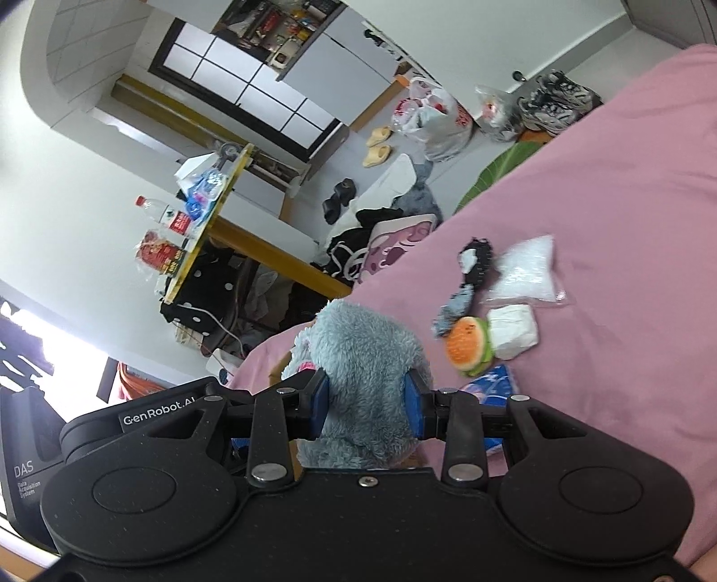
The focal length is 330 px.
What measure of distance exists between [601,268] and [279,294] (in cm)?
149.7

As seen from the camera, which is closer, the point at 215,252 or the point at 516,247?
the point at 516,247

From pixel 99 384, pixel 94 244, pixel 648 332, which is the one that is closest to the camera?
pixel 648 332

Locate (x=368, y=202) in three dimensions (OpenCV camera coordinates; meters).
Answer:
(0.002, -0.455, 1.576)

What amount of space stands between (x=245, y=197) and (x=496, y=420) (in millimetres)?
2656

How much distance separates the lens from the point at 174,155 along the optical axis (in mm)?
2315

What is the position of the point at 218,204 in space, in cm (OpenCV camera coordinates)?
(-33.8, -20.7, 68.2)

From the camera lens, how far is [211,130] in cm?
247.8

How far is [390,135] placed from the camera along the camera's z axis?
173.4 cm

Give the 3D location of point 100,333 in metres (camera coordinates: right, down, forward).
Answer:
(-1.229, 0.172, 1.163)

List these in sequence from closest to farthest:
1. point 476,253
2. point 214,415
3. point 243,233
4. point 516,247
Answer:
point 214,415
point 516,247
point 476,253
point 243,233

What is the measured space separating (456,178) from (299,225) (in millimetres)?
1420

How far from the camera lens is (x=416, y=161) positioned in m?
1.411

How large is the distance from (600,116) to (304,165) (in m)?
2.908

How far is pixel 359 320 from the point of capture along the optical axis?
0.142 meters

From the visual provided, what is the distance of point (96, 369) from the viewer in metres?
1.935

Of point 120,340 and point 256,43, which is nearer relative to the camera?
point 120,340

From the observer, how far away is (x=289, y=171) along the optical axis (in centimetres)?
283.0

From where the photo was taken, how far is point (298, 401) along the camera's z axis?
10.0 cm

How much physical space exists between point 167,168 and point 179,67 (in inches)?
64.40

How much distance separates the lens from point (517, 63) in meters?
0.900

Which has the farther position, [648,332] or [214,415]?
[648,332]

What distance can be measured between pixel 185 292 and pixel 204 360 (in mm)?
418
